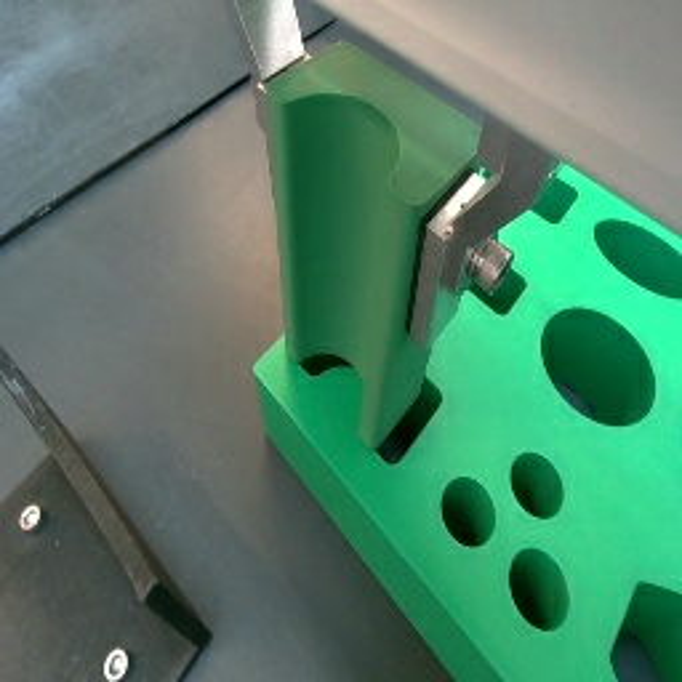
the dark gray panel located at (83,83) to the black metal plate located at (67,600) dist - 30 cm.
